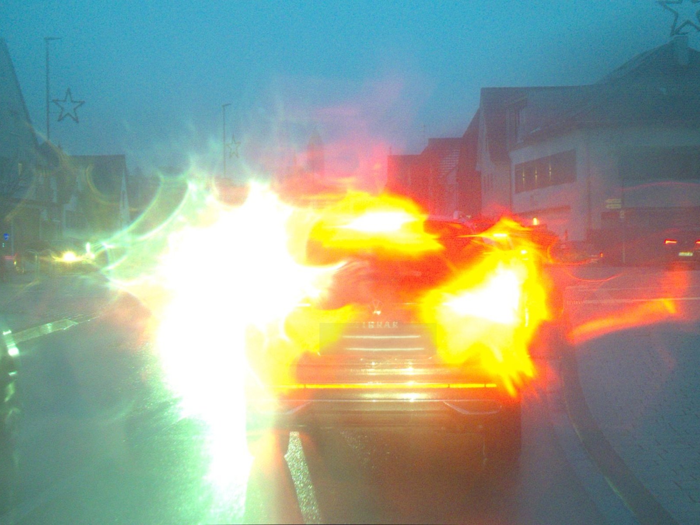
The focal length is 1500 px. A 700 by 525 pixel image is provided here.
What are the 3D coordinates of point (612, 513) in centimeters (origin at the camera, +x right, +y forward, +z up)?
(145, 831, -138)

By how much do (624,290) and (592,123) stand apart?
149ft

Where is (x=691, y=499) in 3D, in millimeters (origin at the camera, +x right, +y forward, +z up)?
(1960, 8647, -1351)

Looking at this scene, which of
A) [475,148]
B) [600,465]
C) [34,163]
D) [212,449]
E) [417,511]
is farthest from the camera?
[34,163]

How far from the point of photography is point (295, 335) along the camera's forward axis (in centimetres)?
908

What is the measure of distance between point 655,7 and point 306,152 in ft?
81.7

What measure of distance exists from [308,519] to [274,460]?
2.52 ft

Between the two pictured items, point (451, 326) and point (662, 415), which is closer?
point (451, 326)

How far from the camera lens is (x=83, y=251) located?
6126cm

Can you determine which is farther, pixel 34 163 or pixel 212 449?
pixel 34 163

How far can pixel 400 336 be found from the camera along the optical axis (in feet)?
29.8

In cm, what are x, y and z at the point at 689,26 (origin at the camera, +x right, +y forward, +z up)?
(734, 3254, 508)

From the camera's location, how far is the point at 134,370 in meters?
16.9

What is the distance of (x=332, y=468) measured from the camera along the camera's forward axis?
29.6 ft

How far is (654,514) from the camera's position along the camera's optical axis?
8.21m

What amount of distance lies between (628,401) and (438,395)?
4575 mm

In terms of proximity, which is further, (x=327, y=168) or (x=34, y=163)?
(x=34, y=163)

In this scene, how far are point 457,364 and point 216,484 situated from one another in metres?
1.63

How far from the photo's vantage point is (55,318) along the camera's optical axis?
23.4 m

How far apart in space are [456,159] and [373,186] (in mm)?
543

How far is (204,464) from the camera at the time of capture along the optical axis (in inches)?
389

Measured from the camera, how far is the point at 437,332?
9.04 m

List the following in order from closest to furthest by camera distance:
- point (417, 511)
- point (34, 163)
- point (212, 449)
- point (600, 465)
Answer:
point (417, 511)
point (600, 465)
point (212, 449)
point (34, 163)
